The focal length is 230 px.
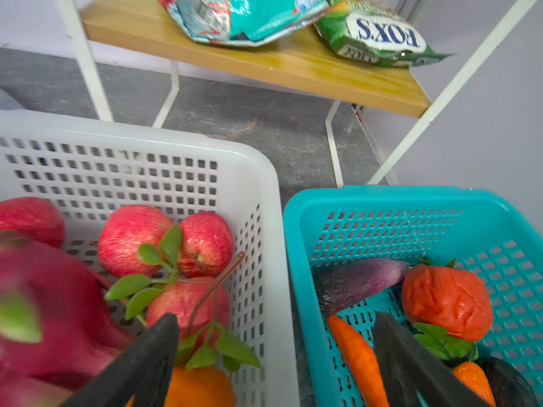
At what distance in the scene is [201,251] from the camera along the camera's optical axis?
194mm

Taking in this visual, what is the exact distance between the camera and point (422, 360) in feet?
0.225

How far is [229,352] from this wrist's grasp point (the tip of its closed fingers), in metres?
0.053

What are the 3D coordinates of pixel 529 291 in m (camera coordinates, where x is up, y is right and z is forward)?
(-0.079, 0.249, 0.218)

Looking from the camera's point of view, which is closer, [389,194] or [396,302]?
[389,194]

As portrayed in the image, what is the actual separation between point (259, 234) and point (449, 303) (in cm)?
18.1

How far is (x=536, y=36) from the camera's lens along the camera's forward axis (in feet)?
0.821

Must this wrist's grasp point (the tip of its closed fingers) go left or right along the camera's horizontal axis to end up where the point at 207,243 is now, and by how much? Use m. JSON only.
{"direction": "left", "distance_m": 0.054}

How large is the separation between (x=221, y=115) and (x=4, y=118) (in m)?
0.258

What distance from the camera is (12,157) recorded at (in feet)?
0.610

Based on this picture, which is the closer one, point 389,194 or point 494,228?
point 389,194

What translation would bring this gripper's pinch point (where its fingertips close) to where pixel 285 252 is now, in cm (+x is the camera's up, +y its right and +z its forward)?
(1.6, 0.9, 6.3)

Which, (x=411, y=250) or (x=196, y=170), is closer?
(x=196, y=170)

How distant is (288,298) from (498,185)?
0.329 meters

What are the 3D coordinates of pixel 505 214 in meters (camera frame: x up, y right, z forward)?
(-0.011, 0.244, 0.234)

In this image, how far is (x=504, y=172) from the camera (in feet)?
0.922

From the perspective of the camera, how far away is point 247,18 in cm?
16.3

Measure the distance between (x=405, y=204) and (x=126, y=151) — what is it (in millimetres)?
251

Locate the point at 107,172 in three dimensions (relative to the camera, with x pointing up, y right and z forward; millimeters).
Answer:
(26, -141, 199)

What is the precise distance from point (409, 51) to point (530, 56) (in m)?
0.187

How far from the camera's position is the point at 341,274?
22.5 cm

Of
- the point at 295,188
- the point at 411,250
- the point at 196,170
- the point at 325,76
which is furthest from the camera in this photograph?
the point at 295,188

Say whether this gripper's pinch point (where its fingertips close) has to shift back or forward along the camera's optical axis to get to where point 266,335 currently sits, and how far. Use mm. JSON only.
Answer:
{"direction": "forward", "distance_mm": 33}

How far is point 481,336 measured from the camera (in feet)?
0.666

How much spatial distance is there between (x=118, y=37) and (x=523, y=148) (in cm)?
42.3

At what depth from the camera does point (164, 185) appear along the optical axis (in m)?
0.216

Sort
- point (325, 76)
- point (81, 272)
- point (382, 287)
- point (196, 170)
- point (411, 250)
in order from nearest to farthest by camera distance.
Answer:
point (81, 272) → point (325, 76) → point (196, 170) → point (382, 287) → point (411, 250)
